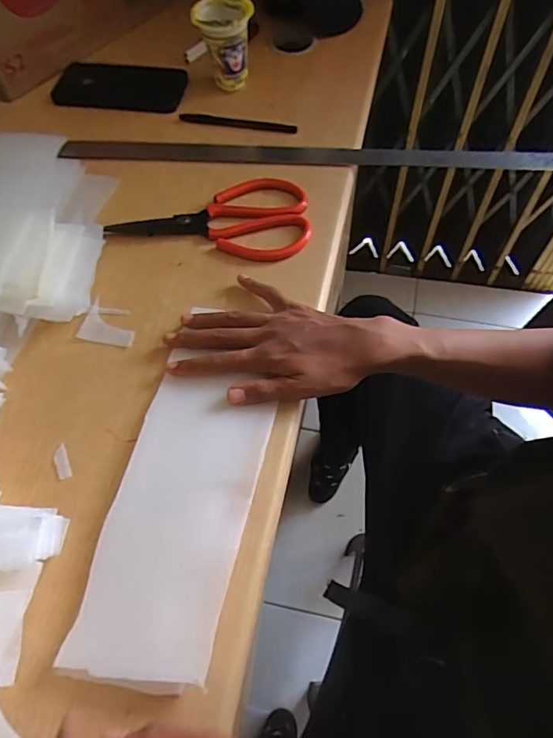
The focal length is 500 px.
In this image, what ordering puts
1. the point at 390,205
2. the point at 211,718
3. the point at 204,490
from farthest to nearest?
the point at 390,205 > the point at 204,490 > the point at 211,718

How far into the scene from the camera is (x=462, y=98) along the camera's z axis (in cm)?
102.3

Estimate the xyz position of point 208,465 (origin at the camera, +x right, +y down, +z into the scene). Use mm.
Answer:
(-54, 77, 391)

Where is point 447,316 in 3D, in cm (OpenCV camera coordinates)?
(47.7, -14.6, 138.2)

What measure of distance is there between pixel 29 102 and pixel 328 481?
831 millimetres

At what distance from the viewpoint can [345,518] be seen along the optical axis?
1.10 metres

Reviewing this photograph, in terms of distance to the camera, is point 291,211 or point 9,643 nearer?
point 9,643

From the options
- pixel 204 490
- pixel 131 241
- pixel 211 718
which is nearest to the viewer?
pixel 211 718

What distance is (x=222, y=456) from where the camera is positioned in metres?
0.40

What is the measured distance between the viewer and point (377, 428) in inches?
29.81

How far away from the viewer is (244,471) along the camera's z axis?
0.39 m

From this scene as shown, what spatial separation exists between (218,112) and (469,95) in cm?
65.3

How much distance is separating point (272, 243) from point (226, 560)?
1.035 ft

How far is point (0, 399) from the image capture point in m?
0.43

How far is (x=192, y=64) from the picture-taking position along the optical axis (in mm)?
652

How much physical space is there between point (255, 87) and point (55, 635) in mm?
626

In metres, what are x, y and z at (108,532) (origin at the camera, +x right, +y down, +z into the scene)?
(-0.123, 0.120, 0.361)

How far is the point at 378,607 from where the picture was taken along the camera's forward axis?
50.6 cm

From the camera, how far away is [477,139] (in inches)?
41.99

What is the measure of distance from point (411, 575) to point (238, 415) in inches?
9.89

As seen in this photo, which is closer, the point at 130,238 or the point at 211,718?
the point at 211,718

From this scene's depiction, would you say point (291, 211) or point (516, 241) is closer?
point (291, 211)

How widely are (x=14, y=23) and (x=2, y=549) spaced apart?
0.60 m
